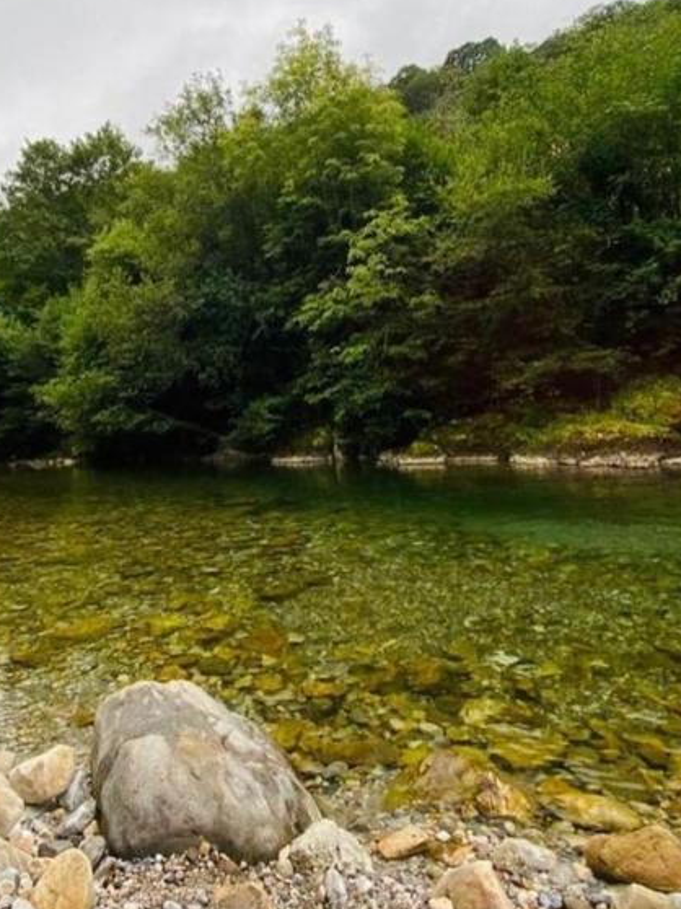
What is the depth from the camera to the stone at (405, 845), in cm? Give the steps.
Edges: (376, 851), (434, 834)
Physical size across the view ≈ 27.9 cm
Apparent size = √((434 - 376)² + (851 - 834)²) = 60 px
Focal length ≈ 680 px
Distance = focal length · physical size / apparent size = 680 · 27.9 / 60 = 316.2 cm
